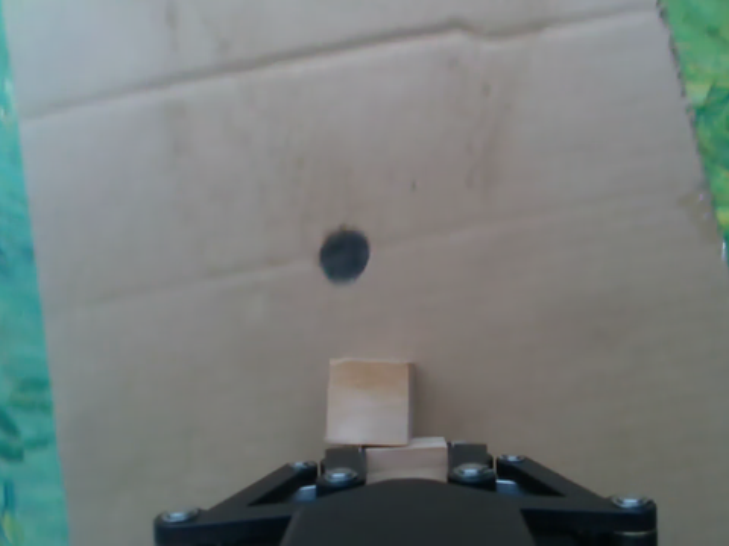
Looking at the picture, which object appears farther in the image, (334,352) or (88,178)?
(88,178)

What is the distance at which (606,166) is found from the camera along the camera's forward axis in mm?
283

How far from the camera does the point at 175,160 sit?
305 mm

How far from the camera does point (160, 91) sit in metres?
0.309

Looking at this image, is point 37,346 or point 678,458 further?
point 37,346

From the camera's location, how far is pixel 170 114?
1.008ft

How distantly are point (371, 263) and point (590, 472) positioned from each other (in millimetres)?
123

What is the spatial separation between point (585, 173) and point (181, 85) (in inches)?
7.06

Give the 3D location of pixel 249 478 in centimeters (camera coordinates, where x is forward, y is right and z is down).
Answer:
(28.7, -4.7, 8.4)

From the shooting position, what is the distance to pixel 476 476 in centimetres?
13.7

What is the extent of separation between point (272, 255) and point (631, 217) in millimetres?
152

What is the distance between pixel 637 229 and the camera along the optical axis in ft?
0.914

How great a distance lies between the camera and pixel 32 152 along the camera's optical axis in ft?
1.032

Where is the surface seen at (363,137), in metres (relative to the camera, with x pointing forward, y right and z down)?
(0.295, 0.000, -0.058)

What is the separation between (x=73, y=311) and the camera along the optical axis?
30.4 centimetres

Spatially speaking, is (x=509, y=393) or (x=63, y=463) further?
(x=63, y=463)

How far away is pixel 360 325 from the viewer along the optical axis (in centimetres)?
28.8

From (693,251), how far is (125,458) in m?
0.251

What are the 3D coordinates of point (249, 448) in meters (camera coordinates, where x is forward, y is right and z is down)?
(0.288, -0.047, 0.072)

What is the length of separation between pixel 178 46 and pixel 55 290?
0.119 m

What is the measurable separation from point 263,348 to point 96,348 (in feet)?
0.234
